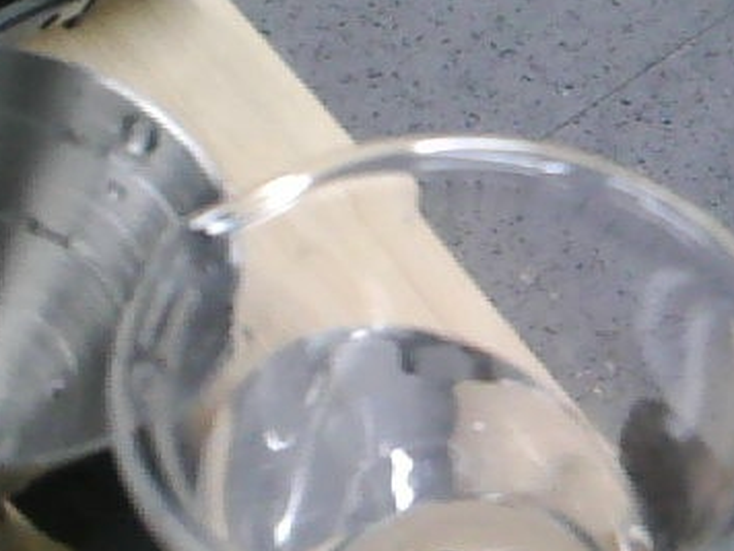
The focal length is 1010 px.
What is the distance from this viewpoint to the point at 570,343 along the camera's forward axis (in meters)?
0.093

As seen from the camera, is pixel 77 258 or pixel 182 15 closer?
pixel 77 258

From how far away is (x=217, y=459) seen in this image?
10.2cm

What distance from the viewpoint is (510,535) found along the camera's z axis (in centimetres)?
10.3

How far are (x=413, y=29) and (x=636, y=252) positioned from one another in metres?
0.245

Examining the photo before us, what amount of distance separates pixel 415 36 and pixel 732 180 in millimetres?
121

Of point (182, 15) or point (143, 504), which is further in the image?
point (182, 15)

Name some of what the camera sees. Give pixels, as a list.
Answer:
- glass beaker [458, 436]

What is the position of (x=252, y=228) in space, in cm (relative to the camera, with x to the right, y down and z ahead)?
(-1.0, -0.4, 8.6)

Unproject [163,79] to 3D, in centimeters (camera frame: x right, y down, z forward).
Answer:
(-5.1, -4.9, 25.5)

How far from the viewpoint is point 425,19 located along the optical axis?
1.062ft

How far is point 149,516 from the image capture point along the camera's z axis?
88 millimetres

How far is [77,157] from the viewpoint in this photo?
0.114m

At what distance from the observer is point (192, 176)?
113mm

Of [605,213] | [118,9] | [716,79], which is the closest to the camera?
[605,213]

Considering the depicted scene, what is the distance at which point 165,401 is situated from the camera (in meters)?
0.088

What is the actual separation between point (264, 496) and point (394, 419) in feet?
0.056

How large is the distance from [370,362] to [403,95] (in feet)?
0.705
